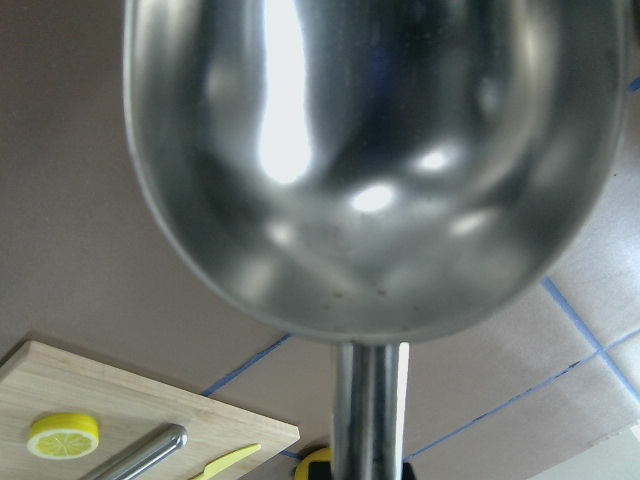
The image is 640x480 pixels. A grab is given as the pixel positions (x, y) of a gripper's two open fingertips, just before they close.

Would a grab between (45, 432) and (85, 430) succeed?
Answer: No

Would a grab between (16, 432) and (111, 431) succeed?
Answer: Yes

